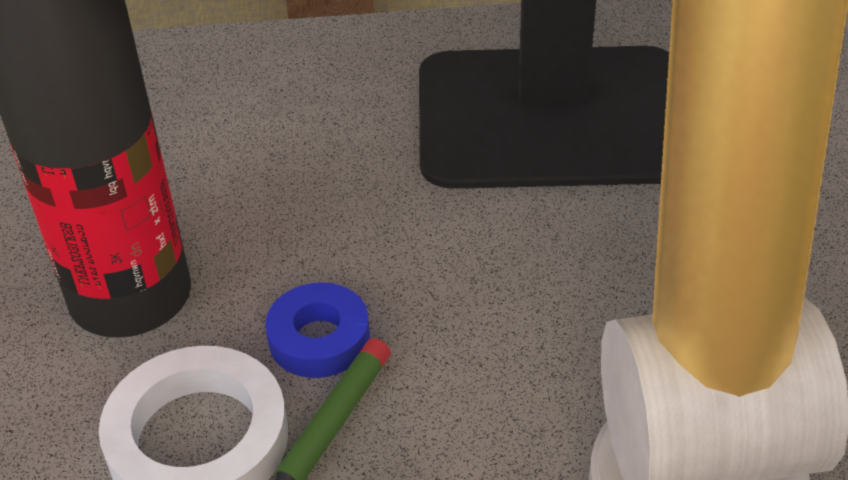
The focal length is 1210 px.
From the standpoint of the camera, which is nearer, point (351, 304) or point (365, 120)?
point (351, 304)

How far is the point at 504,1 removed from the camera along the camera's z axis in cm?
231.9

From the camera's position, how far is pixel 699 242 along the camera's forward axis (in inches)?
22.37

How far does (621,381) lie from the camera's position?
25.61 inches

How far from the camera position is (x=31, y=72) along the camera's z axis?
67.7 cm

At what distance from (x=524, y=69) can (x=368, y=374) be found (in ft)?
1.01

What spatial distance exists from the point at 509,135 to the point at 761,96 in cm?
45.4

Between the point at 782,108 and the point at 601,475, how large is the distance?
0.27 m

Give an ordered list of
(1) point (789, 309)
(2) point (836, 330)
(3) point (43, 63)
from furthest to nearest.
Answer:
(2) point (836, 330) → (3) point (43, 63) → (1) point (789, 309)

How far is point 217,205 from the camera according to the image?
36.58 inches

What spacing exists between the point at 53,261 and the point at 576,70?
0.43m

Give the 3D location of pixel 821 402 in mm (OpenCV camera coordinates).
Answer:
(201, 82, 613)

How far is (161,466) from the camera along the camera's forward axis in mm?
730

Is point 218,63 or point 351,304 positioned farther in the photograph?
point 218,63

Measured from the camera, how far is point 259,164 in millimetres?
962

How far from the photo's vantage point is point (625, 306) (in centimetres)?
84.4

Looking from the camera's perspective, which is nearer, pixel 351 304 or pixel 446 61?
pixel 351 304

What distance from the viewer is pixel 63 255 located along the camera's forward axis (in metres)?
0.79

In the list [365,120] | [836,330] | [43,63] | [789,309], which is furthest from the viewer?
[365,120]

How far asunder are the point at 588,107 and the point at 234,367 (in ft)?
1.24

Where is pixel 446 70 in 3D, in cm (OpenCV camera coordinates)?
(1.9, -14.3, 102.6)

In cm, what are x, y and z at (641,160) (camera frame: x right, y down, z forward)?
(16.8, -6.1, 93.8)

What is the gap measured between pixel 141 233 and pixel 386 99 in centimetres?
30.0
